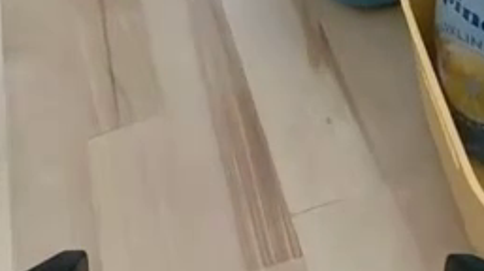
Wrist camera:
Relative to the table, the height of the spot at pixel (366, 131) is 0.00 meters.
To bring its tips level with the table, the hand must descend 0.16 meters.
